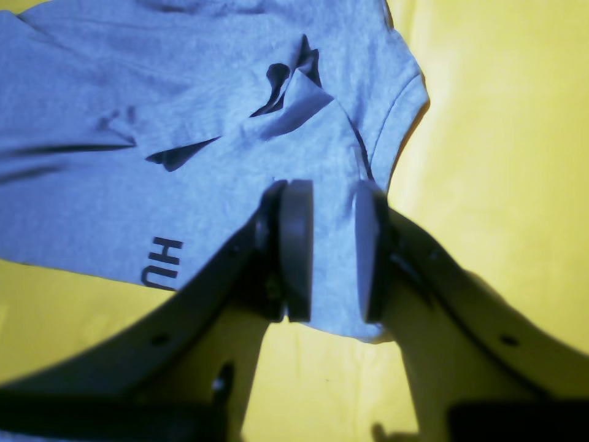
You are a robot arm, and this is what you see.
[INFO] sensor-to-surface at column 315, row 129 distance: 27cm
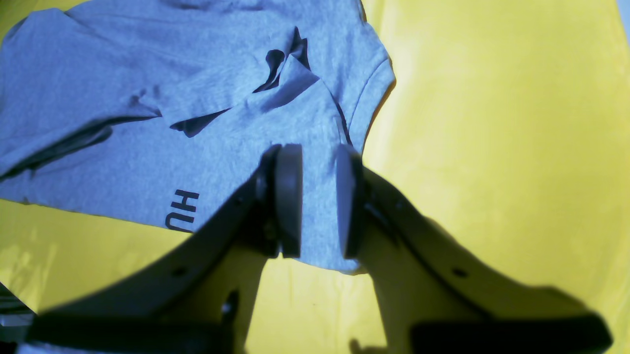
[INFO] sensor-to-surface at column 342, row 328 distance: 22cm
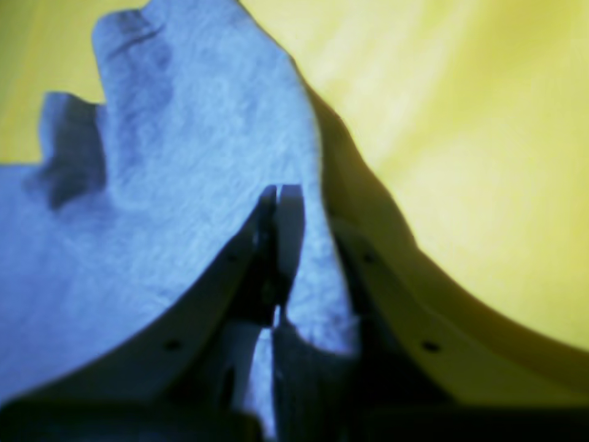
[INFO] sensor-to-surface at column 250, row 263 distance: 9cm
